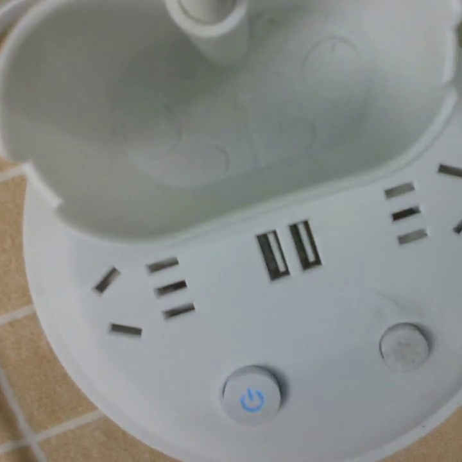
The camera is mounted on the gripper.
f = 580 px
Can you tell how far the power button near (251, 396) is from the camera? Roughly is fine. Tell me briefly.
From where the picture was taken, the power button near (251, 396) is about 16 cm away.
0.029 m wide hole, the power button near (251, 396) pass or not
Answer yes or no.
Yes.
